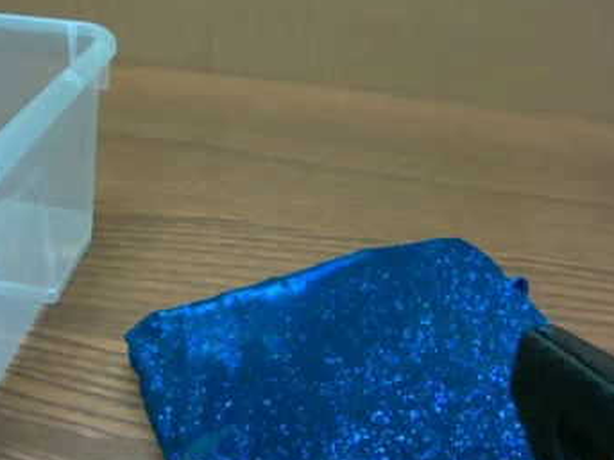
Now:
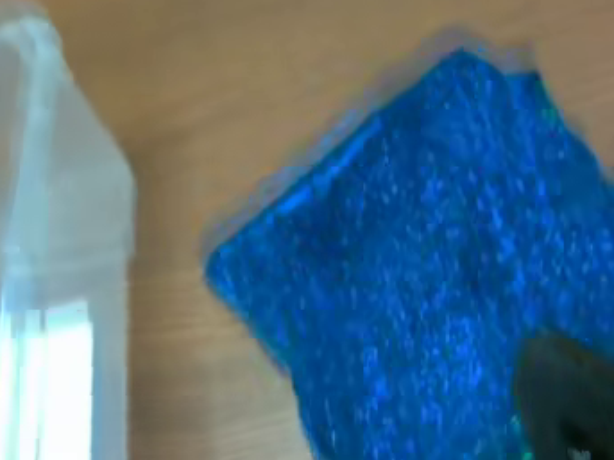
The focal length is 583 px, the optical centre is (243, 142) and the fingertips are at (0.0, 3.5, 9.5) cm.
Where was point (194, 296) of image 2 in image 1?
[99, 365]
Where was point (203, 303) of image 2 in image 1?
[106, 376]
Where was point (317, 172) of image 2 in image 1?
[293, 276]
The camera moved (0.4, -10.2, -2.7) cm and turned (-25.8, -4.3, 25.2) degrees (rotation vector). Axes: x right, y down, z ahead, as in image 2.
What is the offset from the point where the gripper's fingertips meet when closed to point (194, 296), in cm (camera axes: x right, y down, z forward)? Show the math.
Match in image 1: (99, 365)
Lens distortion: small
Corrected for the turn = (99, 365) rotated by (25.8, 4.3, -25.2) degrees = (198, 126)
Disparity in y = 126 − 296 = -170 px
Pixels from centre = 126 − 142 = -16 px
Depth = (focal length × move down − pixels from centre × move ahead) / disparity = (583 × (-10.2) − (-16) × (-2.7)) / (-170) = (-5946.6 − 43.2) / (-170) = -5989.8 / (-170) = 35.2 cm
Right of the camera = (x − centre x) × depth / focal length = (194 − 243) × 35.2 / 583 = -3.0 cm
Down from the camera = (y − centre y) × depth / focal length = (296 − 142) × 35.2 / 583 = 9.3 cm
From the fingertips = (right, down, depth) − fingertips = (-3.0, 9.3, 35.2) − (0.0, 3.5, 9.5) = (-3.0, 5.8, 25.7) cm
Would closing now pinch that exact spot? no
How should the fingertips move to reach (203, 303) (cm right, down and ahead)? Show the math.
Match in image 1: (106, 376)
Lens distortion: small
Corrected for the turn = (106, 376) rotated by (25.8, 4.3, -25.2) degrees = (208, 132)
Disparity in y = 132 − 303 = -171 px
Pixels from centre = 132 − 142 = -10 px
Depth = (focal length × move down − pixels from centre × move ahead) / disparity = (583 × (-10.2) − (-10) × (-2.7)) / (-171) = (-5946.6 − 27) / (-171) = -5973.6 / (-171) = 34.9 cm
Right of the camera = (x − centre x) × depth / focal length = (203 − 243) × 34.9 / 583 = -2.4 cm
Down from the camera = (y − centre y) × depth / focal length = (303 − 142) × 34.9 / 583 = 9.6 cm
From the fingertips = (right, down, depth) − fingertips = (-2.4, 9.6, 34.9) − (0.0, 3.5, 9.5) = (-2.4, 6.1, 25.4) cm
Would closing now pinch that exact spot? no
